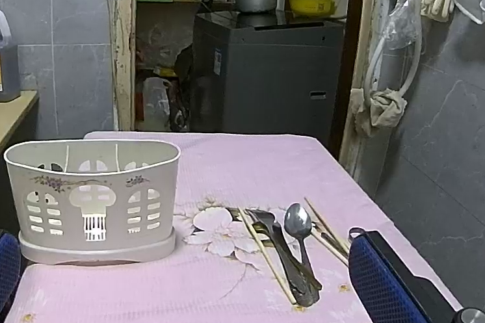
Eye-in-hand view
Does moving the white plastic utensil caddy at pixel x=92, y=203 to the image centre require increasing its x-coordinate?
Yes.
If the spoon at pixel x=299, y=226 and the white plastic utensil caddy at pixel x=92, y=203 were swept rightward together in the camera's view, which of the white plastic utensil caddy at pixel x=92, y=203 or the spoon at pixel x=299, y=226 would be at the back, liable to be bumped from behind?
The white plastic utensil caddy.
